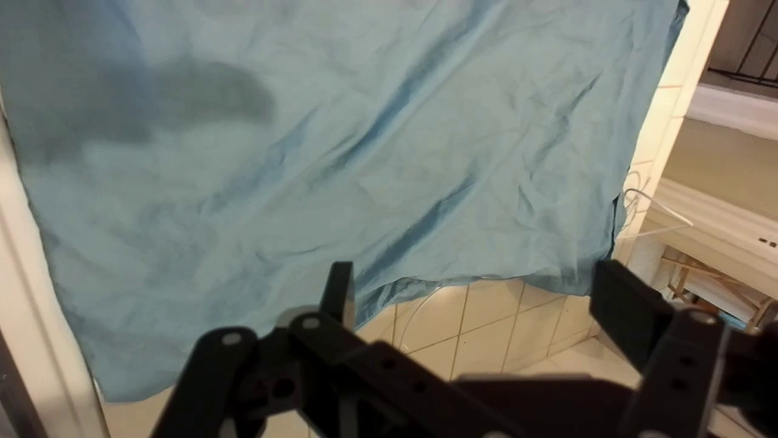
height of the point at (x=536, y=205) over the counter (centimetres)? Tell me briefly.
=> Relative to the counter, the height of the point at (x=536, y=205) is 3 centimetres.
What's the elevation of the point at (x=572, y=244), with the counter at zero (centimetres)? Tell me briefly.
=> The point at (x=572, y=244) is 3 centimetres above the counter.
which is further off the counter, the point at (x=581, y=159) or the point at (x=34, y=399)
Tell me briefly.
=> The one that's higher is the point at (x=581, y=159).
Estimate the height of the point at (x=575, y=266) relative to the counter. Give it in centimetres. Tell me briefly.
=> The point at (x=575, y=266) is 3 centimetres above the counter.
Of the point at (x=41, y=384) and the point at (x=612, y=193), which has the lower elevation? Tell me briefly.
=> The one that's lower is the point at (x=41, y=384).
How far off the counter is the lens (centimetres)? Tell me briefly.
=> The camera is 36 centimetres above the counter.
